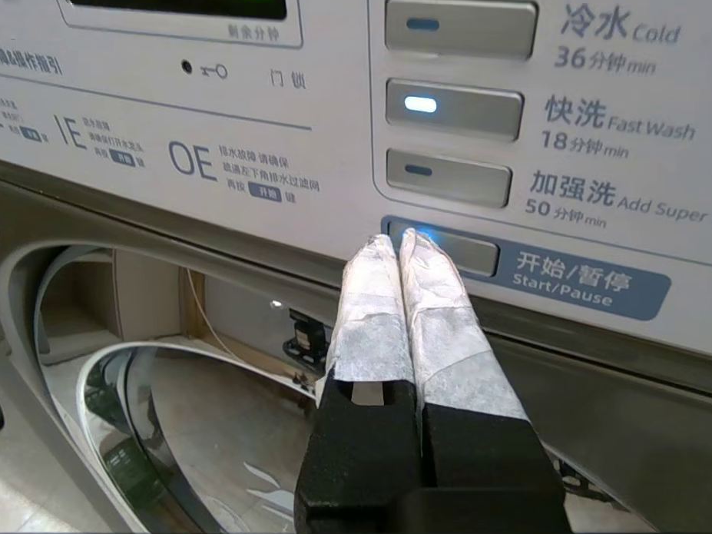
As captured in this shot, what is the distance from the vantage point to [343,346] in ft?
0.312

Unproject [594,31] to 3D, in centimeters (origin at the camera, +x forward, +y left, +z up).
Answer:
(9.2, -4.5, 4.4)

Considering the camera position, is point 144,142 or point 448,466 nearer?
point 448,466

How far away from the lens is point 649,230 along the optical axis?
108 millimetres

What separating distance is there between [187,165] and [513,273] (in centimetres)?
10.8

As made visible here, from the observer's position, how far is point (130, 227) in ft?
0.641

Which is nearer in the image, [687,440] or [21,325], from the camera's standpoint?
[687,440]

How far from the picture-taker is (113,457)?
0.442 meters

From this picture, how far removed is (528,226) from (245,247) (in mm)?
95

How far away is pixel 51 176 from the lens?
0.668ft

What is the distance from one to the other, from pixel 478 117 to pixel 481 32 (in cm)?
1.8

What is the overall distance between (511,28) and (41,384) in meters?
0.456

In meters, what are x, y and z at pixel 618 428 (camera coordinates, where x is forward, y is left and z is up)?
(0.143, -0.077, -0.047)

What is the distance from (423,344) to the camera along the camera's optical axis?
95 millimetres

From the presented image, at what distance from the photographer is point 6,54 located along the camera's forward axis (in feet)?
0.562

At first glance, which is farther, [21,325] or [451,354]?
[21,325]

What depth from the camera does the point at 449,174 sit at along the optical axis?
0.122 metres
